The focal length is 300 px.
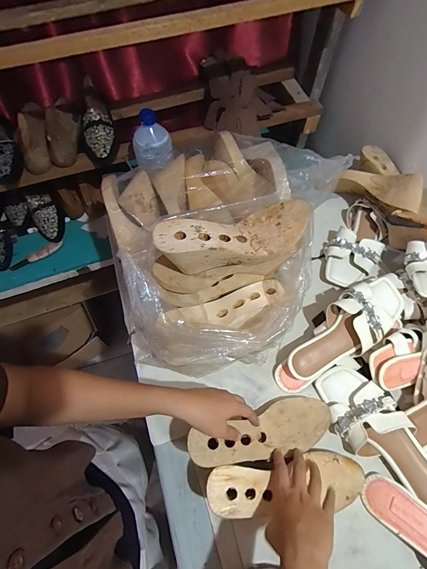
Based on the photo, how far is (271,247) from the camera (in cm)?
44.1

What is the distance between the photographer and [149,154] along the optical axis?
684 millimetres

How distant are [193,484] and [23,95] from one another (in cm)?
112.3

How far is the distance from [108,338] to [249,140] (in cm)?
99.1

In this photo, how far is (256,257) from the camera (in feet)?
1.447

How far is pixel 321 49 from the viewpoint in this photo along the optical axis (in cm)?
73.5

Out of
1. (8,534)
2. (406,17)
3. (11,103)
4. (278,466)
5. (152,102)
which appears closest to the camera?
(8,534)

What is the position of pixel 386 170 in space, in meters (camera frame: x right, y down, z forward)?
(0.390, -0.257, 0.681)

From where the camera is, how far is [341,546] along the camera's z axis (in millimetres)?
433

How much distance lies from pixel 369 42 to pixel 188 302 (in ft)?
2.380

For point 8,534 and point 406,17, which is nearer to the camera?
point 8,534

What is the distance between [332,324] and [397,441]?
0.203 meters

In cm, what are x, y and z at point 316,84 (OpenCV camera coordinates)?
(27.7, -53.7, 80.9)

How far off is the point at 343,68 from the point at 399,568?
1.016m

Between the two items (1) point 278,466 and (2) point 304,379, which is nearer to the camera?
(1) point 278,466

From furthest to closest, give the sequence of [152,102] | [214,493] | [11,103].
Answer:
1. [11,103]
2. [152,102]
3. [214,493]

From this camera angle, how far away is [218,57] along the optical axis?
2.637ft

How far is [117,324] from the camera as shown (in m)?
1.283

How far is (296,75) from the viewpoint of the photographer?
0.891 meters

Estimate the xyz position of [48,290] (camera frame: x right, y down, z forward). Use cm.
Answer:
(-64.8, 2.3, 118.8)

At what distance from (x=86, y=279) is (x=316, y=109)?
98.3 cm

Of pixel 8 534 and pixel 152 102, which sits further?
pixel 152 102

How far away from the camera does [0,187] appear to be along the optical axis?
0.686 m
